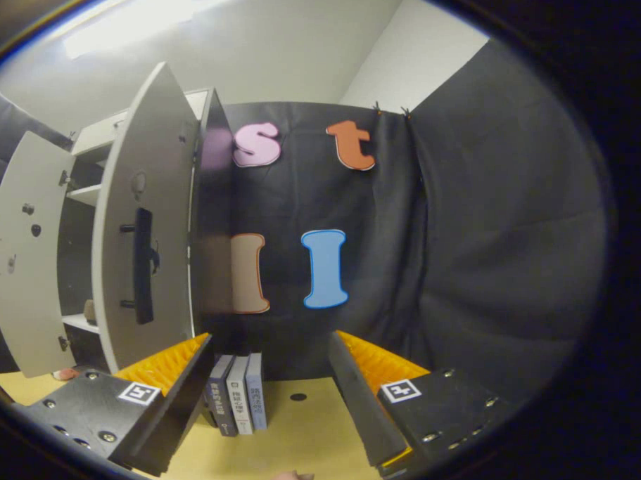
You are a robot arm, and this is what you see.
Is the point at <216, 78> nearer the camera than the point at <400, 133> is? Write 1 for yes and 0 for no.
0
Compare the depth of the point at <239, 289> and the point at <345, 167>. Which is farther?
point at <345, 167>
How far back from the lens is the point at <328, 107>, in mm? Roughly is fine. Just the number.
885
Am I right that the point at <269, 400> is closer to the camera than the point at <165, 336>, or not? Write 1 for yes and 0 for no.
0
Estimate, in the real 3D scene, the distance from the point at <239, 289> to the point at <345, 167>. Report lengths in mm. Roughly is fine. Just the number.
657
